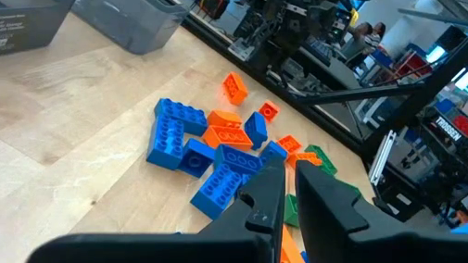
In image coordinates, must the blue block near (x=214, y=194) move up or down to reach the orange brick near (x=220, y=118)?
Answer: up
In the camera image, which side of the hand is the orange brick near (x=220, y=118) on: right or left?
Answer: left
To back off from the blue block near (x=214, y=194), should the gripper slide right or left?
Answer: right
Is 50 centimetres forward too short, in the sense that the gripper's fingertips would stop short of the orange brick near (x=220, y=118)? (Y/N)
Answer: N
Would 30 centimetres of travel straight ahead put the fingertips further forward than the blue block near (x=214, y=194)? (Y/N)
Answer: Y
